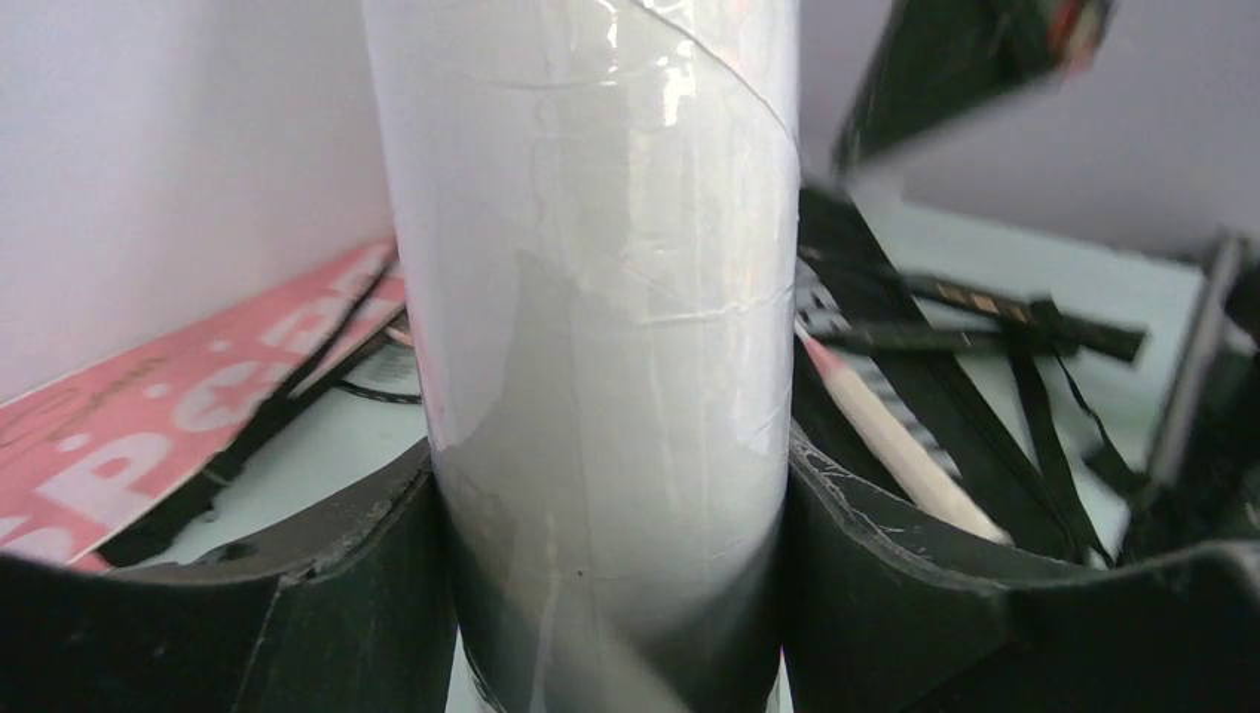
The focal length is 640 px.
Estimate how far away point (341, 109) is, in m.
0.660
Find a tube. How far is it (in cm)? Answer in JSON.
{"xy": [589, 118], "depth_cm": 6.9}
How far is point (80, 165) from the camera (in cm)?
51.8
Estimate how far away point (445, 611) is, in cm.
11.0
